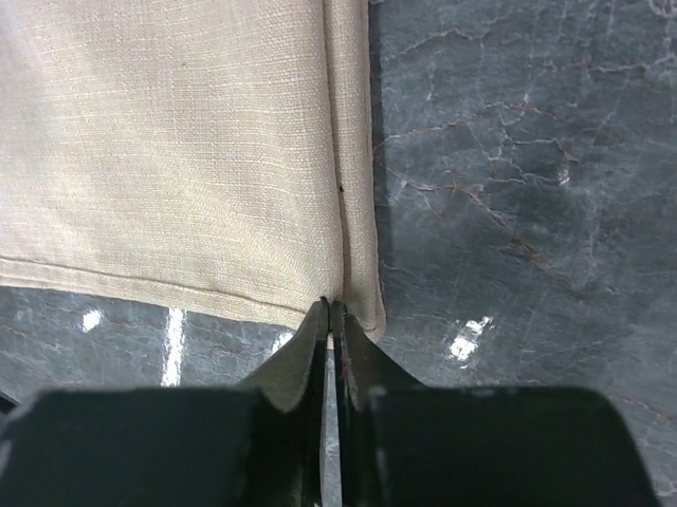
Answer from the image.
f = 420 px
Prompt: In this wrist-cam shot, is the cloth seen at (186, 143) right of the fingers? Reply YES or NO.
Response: NO.

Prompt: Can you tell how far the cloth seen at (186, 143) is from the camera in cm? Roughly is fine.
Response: 16 centimetres from the camera.

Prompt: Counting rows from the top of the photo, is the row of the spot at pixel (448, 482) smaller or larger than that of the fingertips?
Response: The row number is larger for the spot at pixel (448, 482).

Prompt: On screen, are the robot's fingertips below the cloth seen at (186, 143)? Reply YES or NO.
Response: YES.

